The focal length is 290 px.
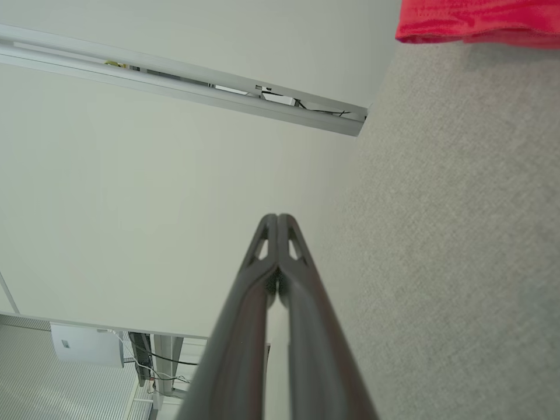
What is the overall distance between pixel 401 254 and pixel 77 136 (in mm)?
768

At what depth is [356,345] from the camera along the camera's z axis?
0.857 ft

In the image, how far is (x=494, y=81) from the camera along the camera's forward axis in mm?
159

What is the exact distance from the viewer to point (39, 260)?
36.18 inches

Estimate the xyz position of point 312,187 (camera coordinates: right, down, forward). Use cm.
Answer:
(8.9, -6.3, 77.8)

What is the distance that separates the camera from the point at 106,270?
959mm

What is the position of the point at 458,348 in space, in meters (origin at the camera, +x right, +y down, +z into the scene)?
(0.100, 0.077, 0.155)

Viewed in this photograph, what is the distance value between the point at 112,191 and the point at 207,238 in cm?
29.3

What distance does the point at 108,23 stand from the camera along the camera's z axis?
539mm

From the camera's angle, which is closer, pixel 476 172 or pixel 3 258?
pixel 476 172

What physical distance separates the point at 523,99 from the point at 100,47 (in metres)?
0.706

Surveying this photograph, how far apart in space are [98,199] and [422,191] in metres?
0.840

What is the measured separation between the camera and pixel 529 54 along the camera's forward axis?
0.140 m

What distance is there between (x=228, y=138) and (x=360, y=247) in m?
0.499

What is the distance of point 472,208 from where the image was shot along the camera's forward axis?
16.2 centimetres

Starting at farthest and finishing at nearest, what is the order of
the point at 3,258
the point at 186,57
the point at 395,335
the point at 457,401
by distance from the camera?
the point at 3,258 → the point at 186,57 → the point at 395,335 → the point at 457,401

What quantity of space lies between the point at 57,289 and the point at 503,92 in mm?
1302

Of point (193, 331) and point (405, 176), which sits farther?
point (193, 331)

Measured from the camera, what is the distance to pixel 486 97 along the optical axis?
0.535 feet

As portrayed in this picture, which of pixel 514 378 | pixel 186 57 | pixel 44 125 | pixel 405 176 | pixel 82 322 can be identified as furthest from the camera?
pixel 82 322

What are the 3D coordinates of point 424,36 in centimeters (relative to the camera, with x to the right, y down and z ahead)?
(8.2, -9.8, 15.6)

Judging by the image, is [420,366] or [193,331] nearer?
[420,366]

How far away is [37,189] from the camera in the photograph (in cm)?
75.9
